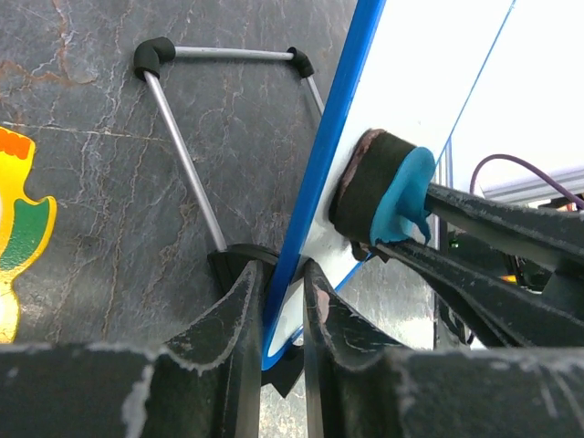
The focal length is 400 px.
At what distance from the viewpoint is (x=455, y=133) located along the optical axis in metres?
0.729

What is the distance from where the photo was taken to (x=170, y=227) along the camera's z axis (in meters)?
0.171

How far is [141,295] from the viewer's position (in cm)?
15.3

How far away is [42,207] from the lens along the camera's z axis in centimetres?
11.3

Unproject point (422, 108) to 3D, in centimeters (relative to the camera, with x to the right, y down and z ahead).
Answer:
(5.8, -4.9, 17.5)

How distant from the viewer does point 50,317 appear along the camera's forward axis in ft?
0.411

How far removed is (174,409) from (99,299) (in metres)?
0.114

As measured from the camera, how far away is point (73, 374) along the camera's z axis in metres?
0.032

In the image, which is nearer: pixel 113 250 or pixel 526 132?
pixel 113 250

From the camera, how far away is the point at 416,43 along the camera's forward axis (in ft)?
0.431

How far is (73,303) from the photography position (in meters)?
0.132

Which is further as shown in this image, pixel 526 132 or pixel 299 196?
pixel 526 132

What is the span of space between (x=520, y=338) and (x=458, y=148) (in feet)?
2.189

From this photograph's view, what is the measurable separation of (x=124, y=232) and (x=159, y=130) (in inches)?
2.01

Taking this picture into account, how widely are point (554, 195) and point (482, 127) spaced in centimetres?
17.9

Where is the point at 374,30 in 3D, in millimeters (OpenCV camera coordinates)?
(20, -46, 97)

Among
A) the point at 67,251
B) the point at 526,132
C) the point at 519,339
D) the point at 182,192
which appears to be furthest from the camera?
the point at 526,132
